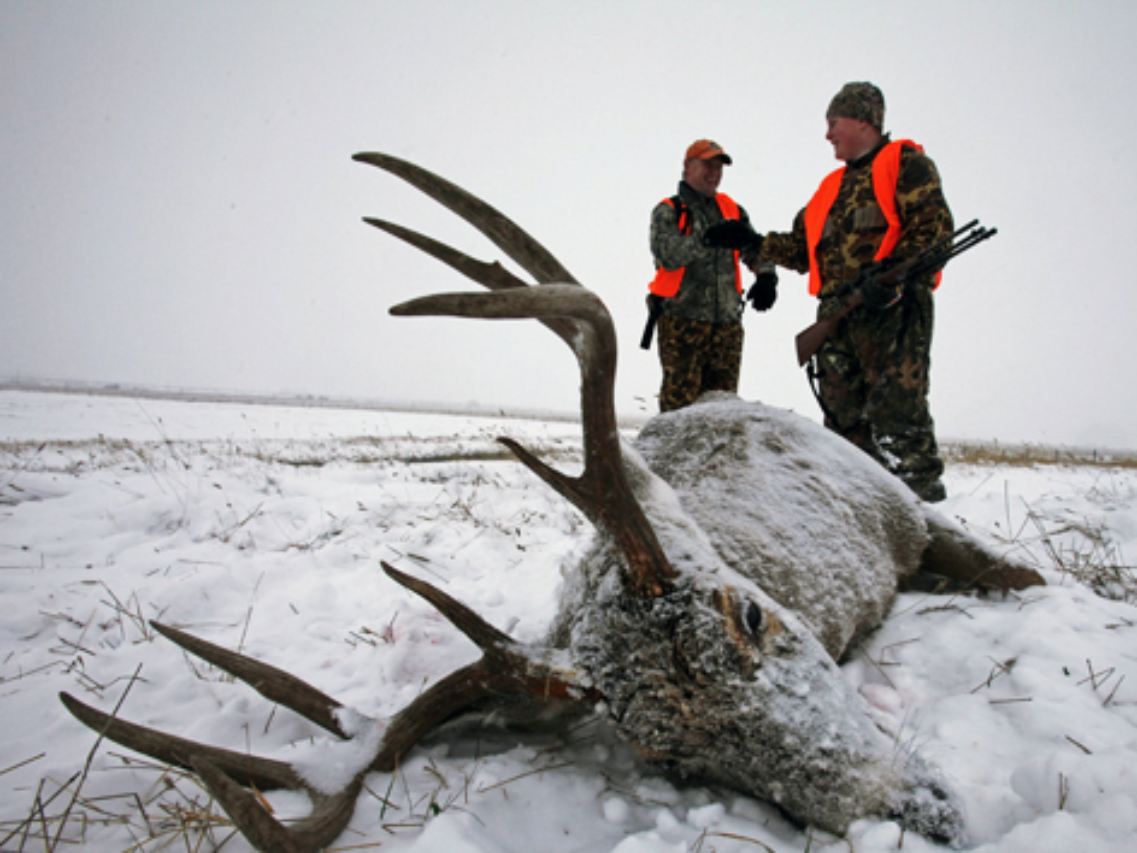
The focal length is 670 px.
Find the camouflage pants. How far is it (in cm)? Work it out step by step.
Position in the image: (885, 386)
Opposite edges: (873, 314), (916, 492)
Span in pixels = sqrt((916 - 873)^2 + (492 - 314)^2) = 183 px
Physical span: about 77.8 cm
Depth = focal length * physical span / span in pixels = 670 * 77.8 / 183 = 284.8 cm
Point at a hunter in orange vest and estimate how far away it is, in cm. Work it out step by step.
Position in the image: (880, 328)
Opposite edges: (851, 83), (923, 497)
Span in pixels = sqrt((923 - 851)^2 + (497 - 83)^2) = 420 px
Physical span: about 178.1 cm
Depth = focal length * physical span / span in pixels = 670 * 178.1 / 420 = 284.1 cm
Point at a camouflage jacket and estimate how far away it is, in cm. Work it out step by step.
Position in the image: (868, 222)
Opposite edges: (774, 263), (940, 184)
Span in pixels = sqrt((940 - 774)^2 + (263 - 184)^2) = 184 px
Physical span: about 78.7 cm
Depth = focal length * physical span / span in pixels = 670 * 78.7 / 184 = 286.6 cm
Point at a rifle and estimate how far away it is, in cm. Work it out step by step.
Position in the image: (892, 283)
Opposite edges: (796, 345), (996, 230)
Span in pixels = sqrt((996 - 796)^2 + (345 - 230)^2) = 231 px
Physical span: about 90.2 cm
Depth = focal length * physical span / span in pixels = 670 * 90.2 / 231 = 261.6 cm
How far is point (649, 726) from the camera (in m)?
1.191
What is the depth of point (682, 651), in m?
1.190
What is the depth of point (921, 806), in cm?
116.0
